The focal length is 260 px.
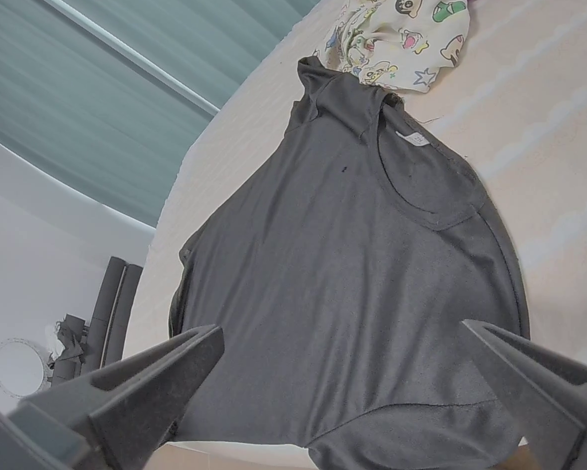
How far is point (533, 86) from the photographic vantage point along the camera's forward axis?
0.464 ft

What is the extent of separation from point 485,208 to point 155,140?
2.197m

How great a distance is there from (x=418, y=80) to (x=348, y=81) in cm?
13.2

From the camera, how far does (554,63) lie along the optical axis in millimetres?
125

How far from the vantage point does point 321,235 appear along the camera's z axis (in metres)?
0.288

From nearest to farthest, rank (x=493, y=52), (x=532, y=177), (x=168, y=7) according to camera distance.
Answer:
(x=532, y=177) → (x=493, y=52) → (x=168, y=7)

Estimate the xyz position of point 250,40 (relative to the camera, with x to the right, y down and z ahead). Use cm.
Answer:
(-29.8, -115.4, 130.3)

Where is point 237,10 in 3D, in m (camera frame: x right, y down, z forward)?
(-0.376, -1.260, 1.157)

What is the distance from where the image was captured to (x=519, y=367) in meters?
0.051

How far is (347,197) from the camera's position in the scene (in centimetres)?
27.8

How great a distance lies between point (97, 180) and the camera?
6.816 feet

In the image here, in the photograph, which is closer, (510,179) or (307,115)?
(510,179)

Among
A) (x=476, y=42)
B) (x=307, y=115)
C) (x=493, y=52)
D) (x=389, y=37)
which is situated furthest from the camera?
(x=307, y=115)

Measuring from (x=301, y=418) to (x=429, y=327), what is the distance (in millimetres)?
148

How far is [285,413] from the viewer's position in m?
0.234

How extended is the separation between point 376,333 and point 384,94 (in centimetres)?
25.7

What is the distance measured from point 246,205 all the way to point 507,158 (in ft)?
1.349

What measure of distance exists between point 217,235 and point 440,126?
447mm

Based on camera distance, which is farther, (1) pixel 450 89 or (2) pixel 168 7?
(2) pixel 168 7

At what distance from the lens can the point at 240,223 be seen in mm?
466

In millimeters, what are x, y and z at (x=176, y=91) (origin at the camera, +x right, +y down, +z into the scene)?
(-828, -936, 1538)

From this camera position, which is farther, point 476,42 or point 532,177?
point 476,42

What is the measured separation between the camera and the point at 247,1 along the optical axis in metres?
1.119
